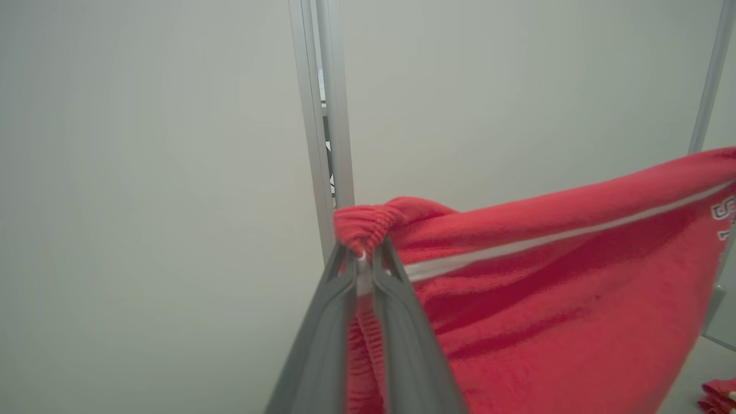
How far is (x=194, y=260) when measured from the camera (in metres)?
0.47

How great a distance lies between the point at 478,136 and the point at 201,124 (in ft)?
1.68

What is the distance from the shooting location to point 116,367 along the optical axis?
475 millimetres

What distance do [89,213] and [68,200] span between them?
0.104ft

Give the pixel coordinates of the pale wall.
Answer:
(144,173)

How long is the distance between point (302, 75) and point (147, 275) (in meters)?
0.42

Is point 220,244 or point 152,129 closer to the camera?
point 152,129

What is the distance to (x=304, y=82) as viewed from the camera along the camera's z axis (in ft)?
1.53

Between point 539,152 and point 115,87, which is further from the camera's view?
point 539,152

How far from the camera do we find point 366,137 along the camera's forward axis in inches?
20.85

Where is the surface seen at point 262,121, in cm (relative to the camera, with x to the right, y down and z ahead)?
(-17.3, -16.2, 45.8)

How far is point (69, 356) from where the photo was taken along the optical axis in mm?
445

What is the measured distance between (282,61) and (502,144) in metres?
0.45

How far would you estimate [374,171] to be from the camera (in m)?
0.55

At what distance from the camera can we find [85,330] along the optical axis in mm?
444

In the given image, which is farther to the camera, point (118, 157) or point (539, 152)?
point (539, 152)

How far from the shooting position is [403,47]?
503 millimetres

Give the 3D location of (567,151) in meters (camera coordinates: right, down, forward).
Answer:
(0.421, -0.146, 0.588)

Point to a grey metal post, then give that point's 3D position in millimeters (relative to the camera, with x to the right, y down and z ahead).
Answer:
(340,116), at (-50, -187, 506)
